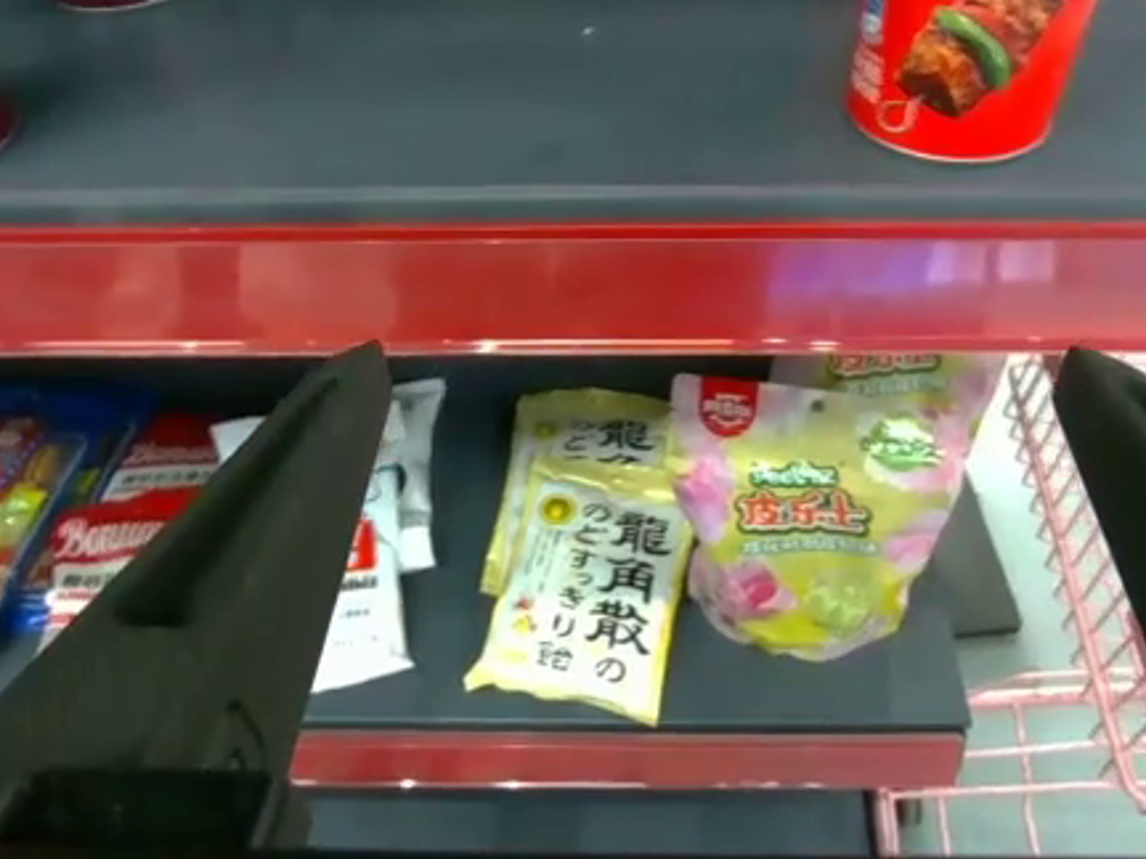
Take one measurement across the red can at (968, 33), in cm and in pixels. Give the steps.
Actual size ≈ 6.1 cm
Edge pixels: (859, 16), (1077, 50)
Size in pixels = sqrt((1077 - 859)^2 + (50 - 16)^2) = 221 px
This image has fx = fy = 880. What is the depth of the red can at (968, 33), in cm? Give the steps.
Distance = focal length * actual size / size in pixels = 880 * 6.1 / 221 = 24.3 cm
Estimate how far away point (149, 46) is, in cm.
34.0
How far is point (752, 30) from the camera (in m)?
0.331
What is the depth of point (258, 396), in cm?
75.6
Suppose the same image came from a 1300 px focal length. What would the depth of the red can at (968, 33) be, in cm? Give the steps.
Distance = focal length * actual size / size in pixels = 1300 * 6.1 / 221 = 35.9 cm
